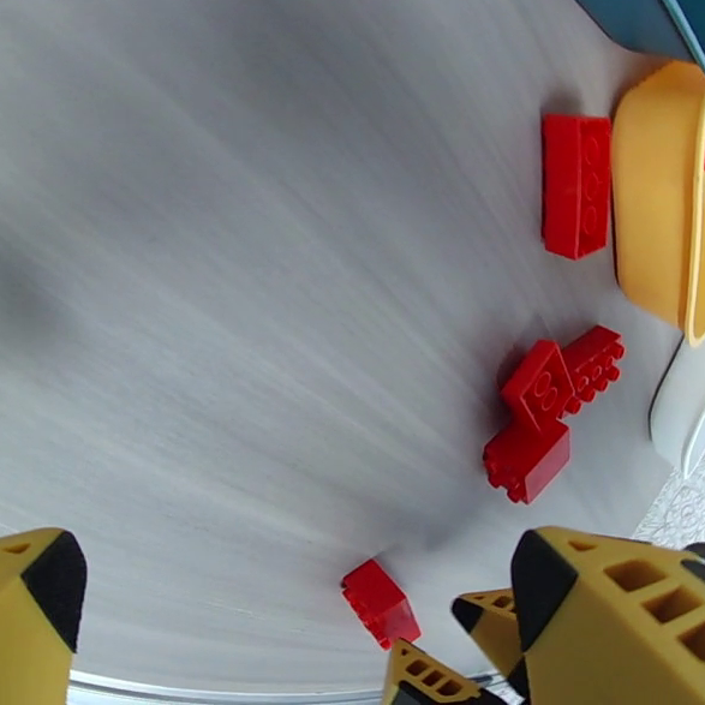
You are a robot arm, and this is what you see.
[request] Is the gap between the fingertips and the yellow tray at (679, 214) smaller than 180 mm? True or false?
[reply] false
